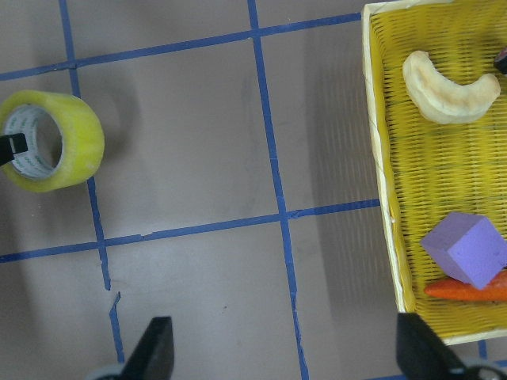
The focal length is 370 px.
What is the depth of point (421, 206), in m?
0.47
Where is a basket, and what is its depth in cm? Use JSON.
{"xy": [437, 170], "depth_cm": 46.4}
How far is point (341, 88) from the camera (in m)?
0.47
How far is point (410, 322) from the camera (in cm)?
13.5
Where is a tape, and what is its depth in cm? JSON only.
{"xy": [25, 108], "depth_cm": 42.1}
